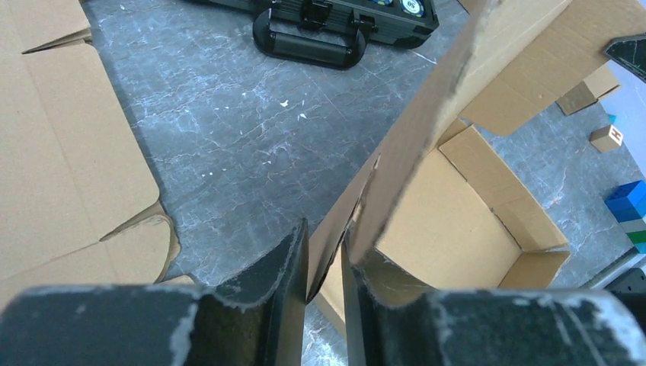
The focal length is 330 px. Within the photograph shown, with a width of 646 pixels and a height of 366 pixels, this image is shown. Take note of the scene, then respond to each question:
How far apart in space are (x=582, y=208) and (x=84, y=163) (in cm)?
64.0

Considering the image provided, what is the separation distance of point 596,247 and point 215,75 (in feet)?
1.899

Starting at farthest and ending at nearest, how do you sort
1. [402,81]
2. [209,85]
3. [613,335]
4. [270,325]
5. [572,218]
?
[572,218]
[402,81]
[209,85]
[270,325]
[613,335]

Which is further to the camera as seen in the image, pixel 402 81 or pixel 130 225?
pixel 402 81

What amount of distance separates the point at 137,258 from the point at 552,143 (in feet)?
1.937

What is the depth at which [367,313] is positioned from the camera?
0.064 metres

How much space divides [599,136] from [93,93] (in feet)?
2.341

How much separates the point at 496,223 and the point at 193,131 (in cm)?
38.4

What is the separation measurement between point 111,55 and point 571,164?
649mm

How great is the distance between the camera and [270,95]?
37.7 centimetres

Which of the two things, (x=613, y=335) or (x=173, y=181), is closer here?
(x=613, y=335)

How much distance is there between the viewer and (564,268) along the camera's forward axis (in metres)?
0.449

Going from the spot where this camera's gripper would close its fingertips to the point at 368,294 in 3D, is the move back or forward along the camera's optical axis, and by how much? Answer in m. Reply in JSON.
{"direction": "back", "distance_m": 0.079}

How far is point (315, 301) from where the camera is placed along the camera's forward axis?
0.320 meters

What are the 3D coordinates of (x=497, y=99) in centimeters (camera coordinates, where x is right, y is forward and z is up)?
(17.1, 33.3, 8.6)

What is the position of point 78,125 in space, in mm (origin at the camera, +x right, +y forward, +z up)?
(-214, 279, 50)

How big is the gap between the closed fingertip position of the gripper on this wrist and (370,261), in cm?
5.7

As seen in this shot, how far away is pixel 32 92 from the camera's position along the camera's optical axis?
27.8 centimetres

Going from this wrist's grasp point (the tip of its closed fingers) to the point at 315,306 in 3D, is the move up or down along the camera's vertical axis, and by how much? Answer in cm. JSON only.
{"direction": "down", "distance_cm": 10.1}

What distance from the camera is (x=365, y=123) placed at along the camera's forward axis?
411 mm

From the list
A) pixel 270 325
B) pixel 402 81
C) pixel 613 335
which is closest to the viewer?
pixel 613 335

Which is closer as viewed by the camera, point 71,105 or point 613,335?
point 613,335

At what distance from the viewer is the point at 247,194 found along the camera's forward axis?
33.3 centimetres

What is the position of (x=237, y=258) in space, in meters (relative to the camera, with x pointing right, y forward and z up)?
(-0.086, 0.311, -0.070)

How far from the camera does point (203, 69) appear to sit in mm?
359

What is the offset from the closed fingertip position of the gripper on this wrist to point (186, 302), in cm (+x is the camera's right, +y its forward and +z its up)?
(-1.2, -11.6, 0.7)

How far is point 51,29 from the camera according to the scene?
0.959 ft
